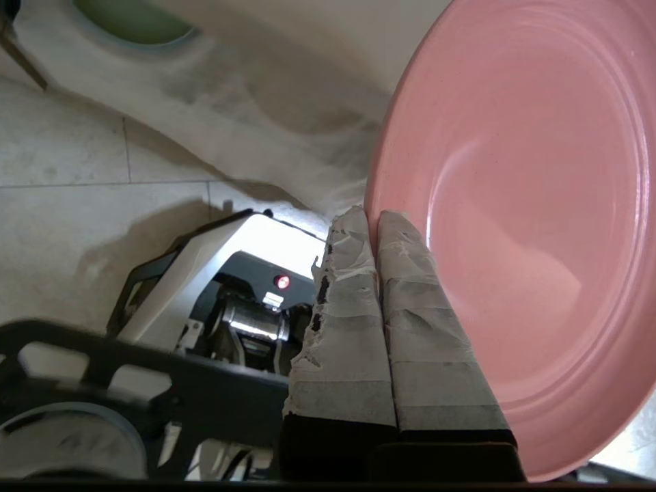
What is the Euclidean distance between the green plate at (130, 20) and the spot at pixel (76, 212), in centimetres? -> 56.9 cm
I need to know which is nearer the camera, the green plate at (130, 20) or the spot at pixel (115, 236). -> The green plate at (130, 20)
Would you say the spot at pixel (654, 460) lies more than 370 cm from where the camera is? Return a boolean. -> False
Is the spot at pixel (158, 213) in excess of 170 cm from the lens? Return a boolean. -> False
What depth does the camera see the spot at pixel (74, 87) at, in centimetres? -> 75.0 cm
Estimate depth: the spot at pixel (76, 212). [centimetres] -> 101.7 cm
How far is the spot at pixel (74, 87) away from the spot at pixel (654, 460), in centimetres? -> 268.0 cm
